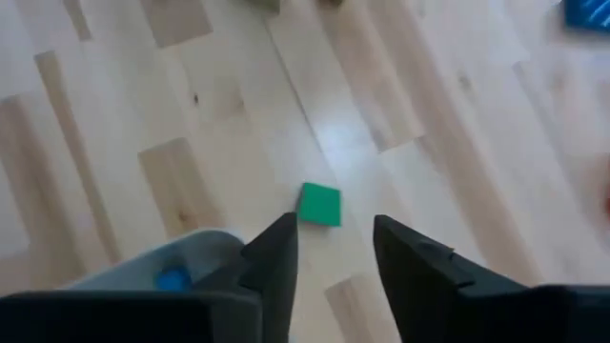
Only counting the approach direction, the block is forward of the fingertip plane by 11.7cm.
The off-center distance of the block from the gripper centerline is 0.4cm to the left.
